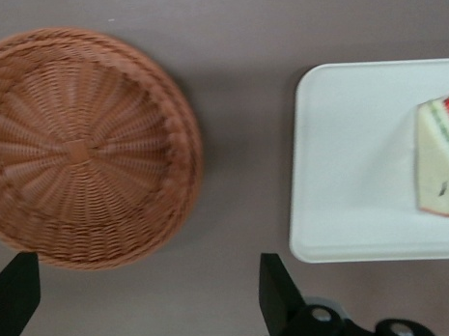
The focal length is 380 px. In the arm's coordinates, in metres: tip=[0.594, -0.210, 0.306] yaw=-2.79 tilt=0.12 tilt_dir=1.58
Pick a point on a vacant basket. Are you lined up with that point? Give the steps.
Vacant basket: at (73, 150)
Going straight down, the gripper lands at: (177, 122)
Offset right in the image ≈ -0.130 m
Offset up in the image ≈ -0.046 m
Image right, in the arm's axes = (cos(yaw), sin(yaw)) = (cos(-2.79), sin(-2.79)) = (-0.939, -0.344)
Image up, in the arm's axes = (-sin(yaw), cos(yaw)) = (0.344, -0.939)
Move = offset right × image right + offset up × image up = -0.130 × (-0.939, -0.344) + (-0.046) × (0.344, -0.939) = (0.106, 0.088) m
New position = tip + move = (0.594, -0.210) + (0.106, 0.088) = (0.700, -0.122) m
Distance to move = √(0.106² + 0.088²) = 0.138 m
Lined up (within 0.02 m)? 0.138 ≥ 0.02, so no
